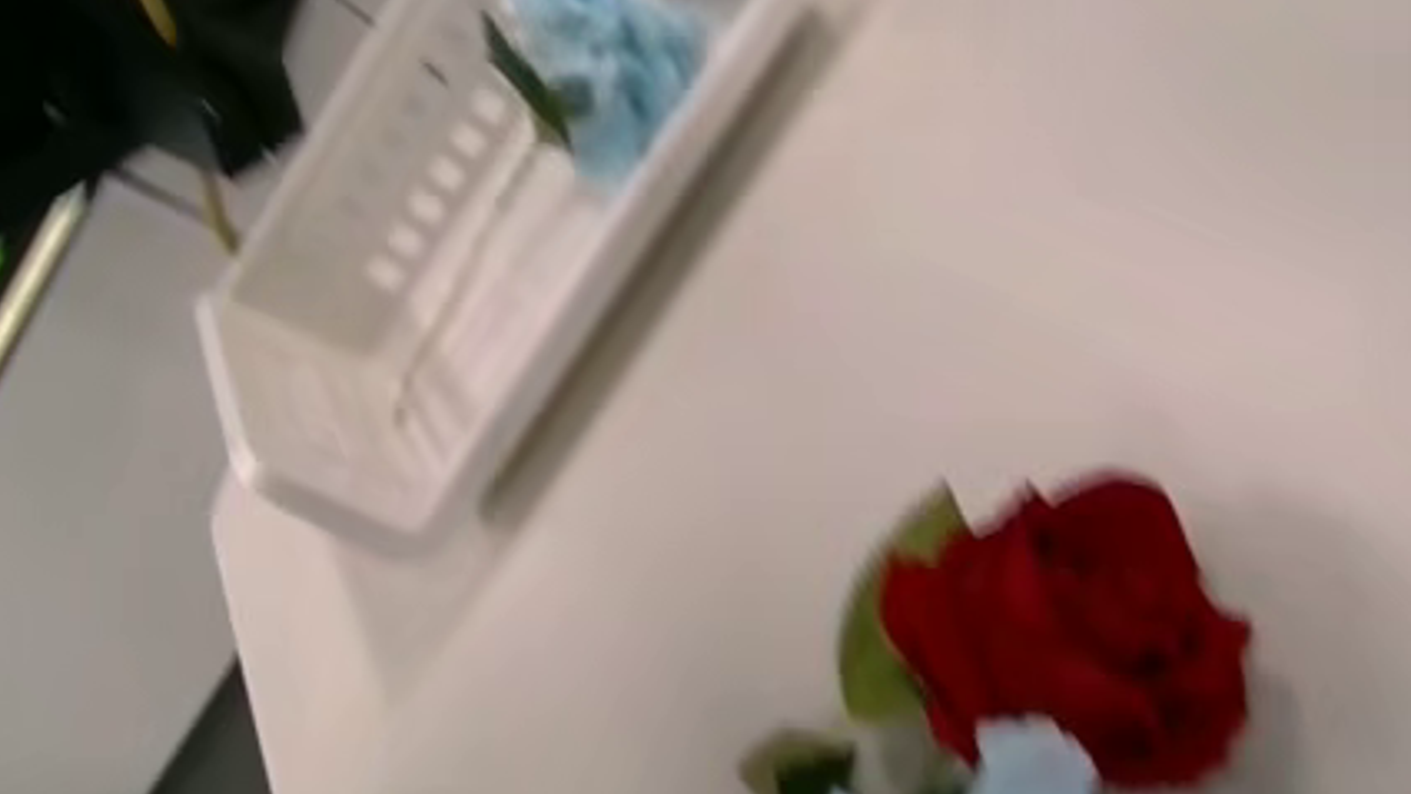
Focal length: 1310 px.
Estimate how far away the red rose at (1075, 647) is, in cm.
30.0
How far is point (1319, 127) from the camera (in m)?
0.38
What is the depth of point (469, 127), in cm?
82.3
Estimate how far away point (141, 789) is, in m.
2.85
